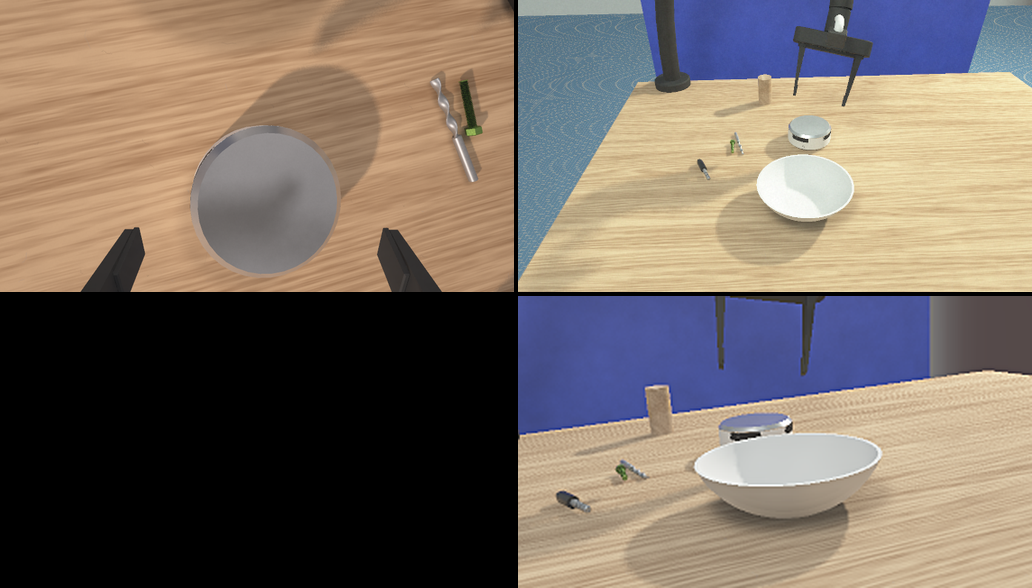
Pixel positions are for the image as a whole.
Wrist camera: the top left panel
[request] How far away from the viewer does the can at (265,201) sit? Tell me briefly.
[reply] Approximately 7.2 in.
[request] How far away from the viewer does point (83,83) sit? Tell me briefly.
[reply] Approximately 7.8 in.
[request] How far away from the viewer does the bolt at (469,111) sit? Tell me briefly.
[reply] Approximately 9.1 in.
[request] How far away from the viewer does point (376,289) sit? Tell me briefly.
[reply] Approximately 9.2 in.
